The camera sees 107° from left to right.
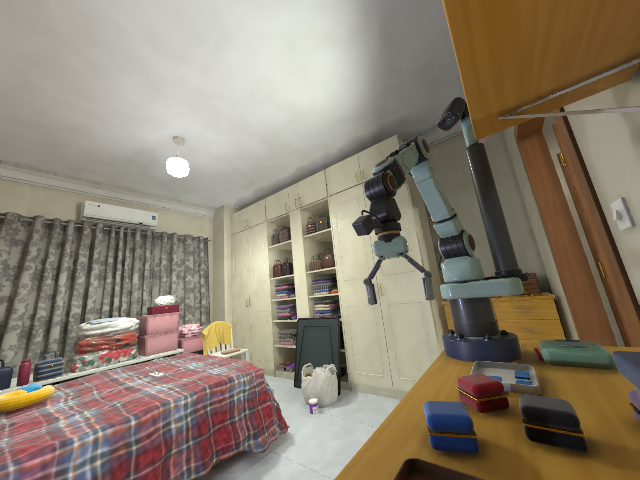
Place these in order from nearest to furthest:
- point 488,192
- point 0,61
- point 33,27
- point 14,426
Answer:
point 488,192
point 14,426
point 33,27
point 0,61

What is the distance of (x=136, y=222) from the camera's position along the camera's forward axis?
3.51 meters

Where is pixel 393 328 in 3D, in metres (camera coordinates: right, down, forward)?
(0.743, 0.895, 2.410)

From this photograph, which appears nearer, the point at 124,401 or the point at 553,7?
the point at 553,7

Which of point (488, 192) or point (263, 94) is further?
point (263, 94)

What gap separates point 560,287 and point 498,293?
5.876 feet

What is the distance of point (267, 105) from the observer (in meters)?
2.29

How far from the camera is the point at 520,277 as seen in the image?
594mm

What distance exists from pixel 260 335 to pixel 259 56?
134.21 inches

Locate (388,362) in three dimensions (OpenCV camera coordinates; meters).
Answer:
(0.691, 1.235, 2.402)

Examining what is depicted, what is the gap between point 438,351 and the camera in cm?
214.1

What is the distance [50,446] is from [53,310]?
8.226 feet

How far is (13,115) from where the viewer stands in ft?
6.93

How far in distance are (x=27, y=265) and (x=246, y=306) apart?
2510mm

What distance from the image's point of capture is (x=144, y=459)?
1.23 meters

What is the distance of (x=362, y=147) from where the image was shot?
122.96 inches

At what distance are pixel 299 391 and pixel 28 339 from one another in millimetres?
3000

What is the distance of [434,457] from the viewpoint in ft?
0.89

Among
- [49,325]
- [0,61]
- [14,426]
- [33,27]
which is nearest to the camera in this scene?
[14,426]

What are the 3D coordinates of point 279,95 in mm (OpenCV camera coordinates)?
(-372, -1328, 2189)

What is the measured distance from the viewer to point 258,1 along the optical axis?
148.5 centimetres

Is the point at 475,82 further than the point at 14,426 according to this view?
No

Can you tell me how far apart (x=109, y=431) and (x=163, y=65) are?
236.0 centimetres
